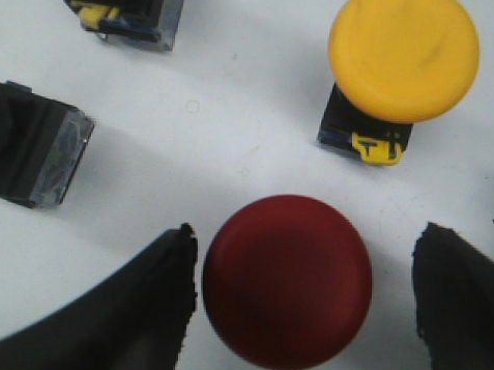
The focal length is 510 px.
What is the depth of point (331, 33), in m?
0.13
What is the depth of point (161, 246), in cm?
10.7
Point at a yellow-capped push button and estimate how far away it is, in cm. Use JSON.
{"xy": [403, 46], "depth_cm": 12.7}
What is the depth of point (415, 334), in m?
0.19
